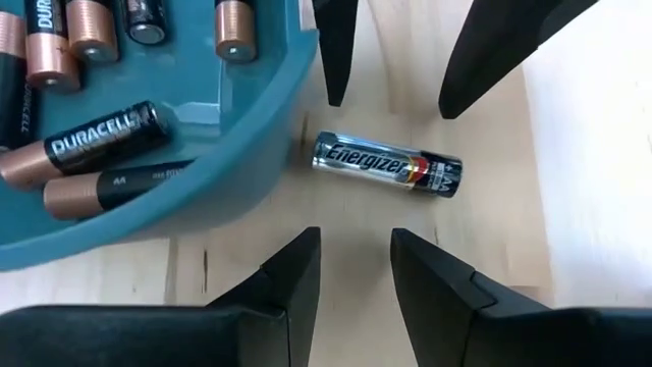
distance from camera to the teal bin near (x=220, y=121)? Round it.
About 12 cm from the camera.

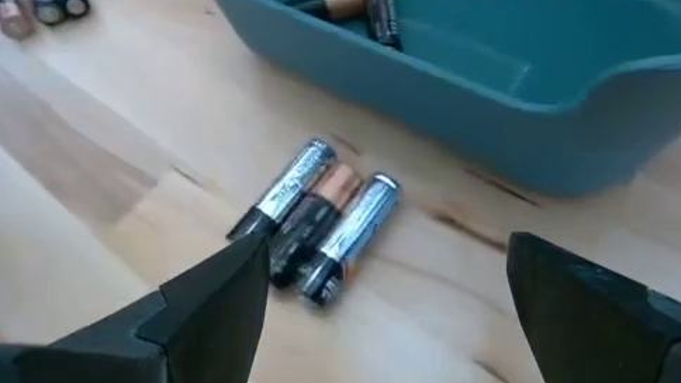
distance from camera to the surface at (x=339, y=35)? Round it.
About 14 cm from the camera.

